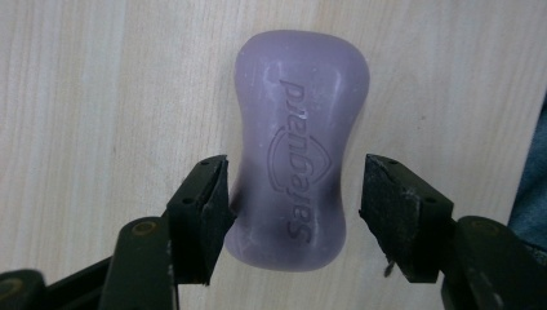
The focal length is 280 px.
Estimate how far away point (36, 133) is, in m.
0.128
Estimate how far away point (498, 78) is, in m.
0.127
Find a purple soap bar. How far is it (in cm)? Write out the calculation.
Location: (302, 70)
Edge pixels: (280, 269), (306, 32)
Span in pixels = sqrt((306 - 280)^2 + (269 - 32)^2) = 238 px
Real span: about 8.8 cm
Distance = focal length * real span / span in pixels = 280 * 8.8 / 238 = 10.4 cm
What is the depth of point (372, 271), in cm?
13.8
